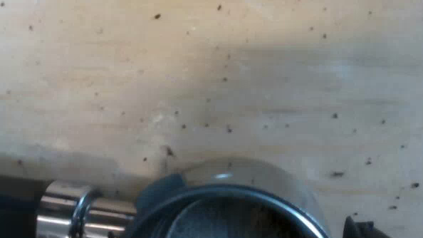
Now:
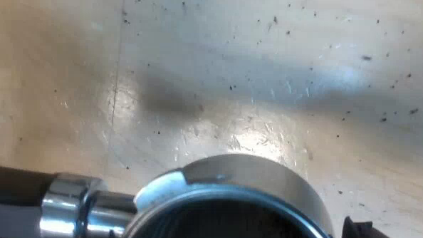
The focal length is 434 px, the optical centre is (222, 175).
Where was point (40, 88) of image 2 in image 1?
out of view
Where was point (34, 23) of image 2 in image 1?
out of view
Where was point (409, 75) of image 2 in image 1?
[415, 183]
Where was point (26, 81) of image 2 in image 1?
out of view
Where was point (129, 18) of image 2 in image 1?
out of view
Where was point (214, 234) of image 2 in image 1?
moved
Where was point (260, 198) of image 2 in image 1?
moved
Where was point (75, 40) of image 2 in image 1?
out of view
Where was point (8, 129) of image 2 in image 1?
out of view
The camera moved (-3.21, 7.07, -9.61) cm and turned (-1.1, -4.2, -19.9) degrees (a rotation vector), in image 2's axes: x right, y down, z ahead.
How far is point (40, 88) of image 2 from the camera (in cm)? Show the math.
In image 1: out of view, so can't triangulate
Estimated depth ≈ 30.3 cm
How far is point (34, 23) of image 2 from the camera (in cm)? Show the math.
In image 1: out of view, so can't triangulate
Estimated depth ≈ 29.3 cm
